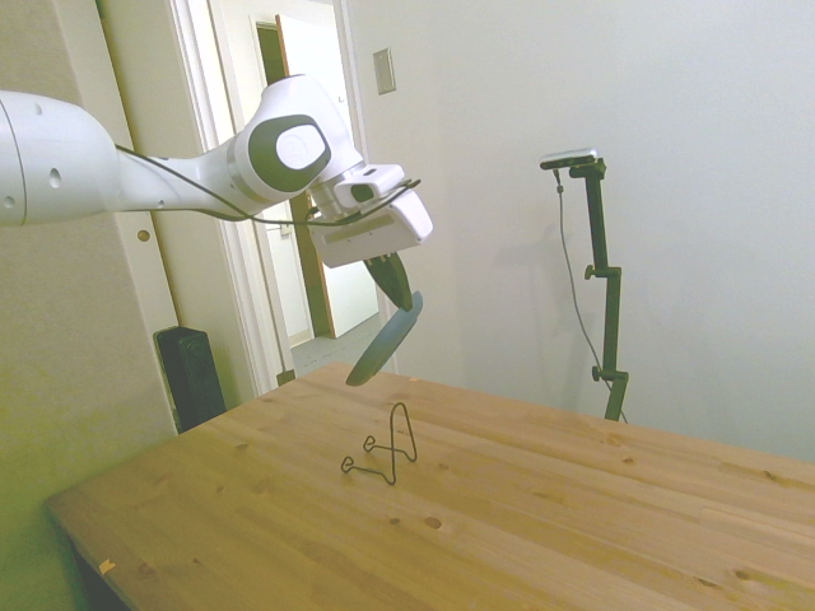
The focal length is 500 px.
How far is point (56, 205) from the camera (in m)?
0.42
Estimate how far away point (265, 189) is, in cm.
58.3
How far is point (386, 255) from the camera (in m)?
0.72
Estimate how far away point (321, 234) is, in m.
0.75
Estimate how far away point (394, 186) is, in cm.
66.0
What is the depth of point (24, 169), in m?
0.42
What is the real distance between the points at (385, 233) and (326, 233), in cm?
11.2
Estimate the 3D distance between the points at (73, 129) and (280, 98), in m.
0.25
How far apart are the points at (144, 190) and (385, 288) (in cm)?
34.4
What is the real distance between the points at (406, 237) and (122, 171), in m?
0.33
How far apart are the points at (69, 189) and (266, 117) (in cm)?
24.2
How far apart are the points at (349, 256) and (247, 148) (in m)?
0.23
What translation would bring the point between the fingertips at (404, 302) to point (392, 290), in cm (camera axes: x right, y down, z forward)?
-1.7, -1.7, -1.4
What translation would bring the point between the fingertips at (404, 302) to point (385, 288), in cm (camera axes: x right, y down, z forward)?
-2.9, -2.1, -1.2
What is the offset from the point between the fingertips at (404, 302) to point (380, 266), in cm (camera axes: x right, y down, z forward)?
-3.6, -5.3, -3.3
